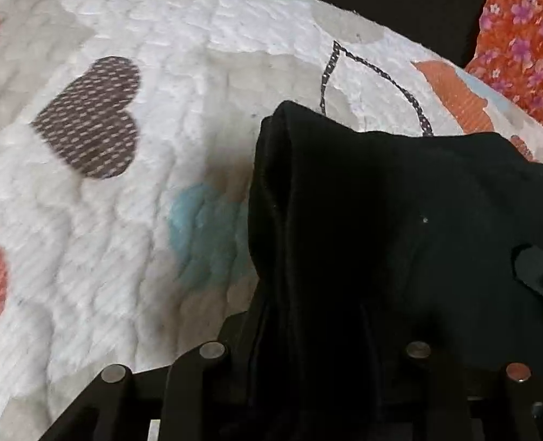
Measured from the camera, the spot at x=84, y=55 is 17 centimetres away.
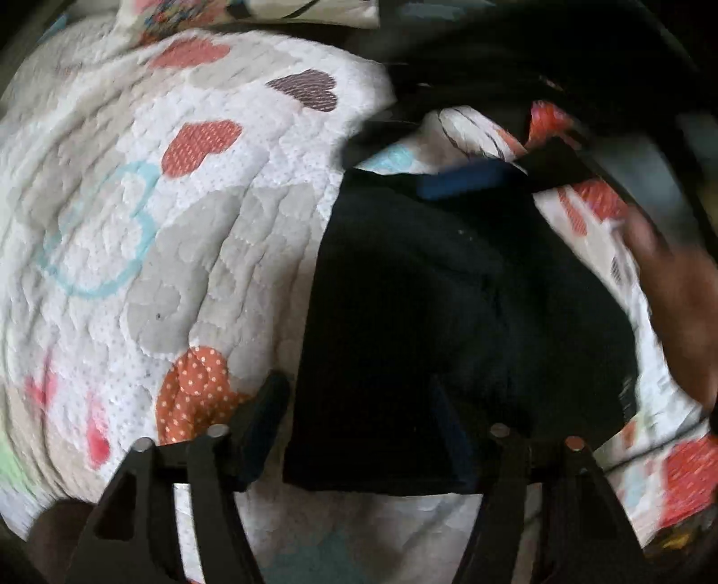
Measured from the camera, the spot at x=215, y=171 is 14 centimetres away.
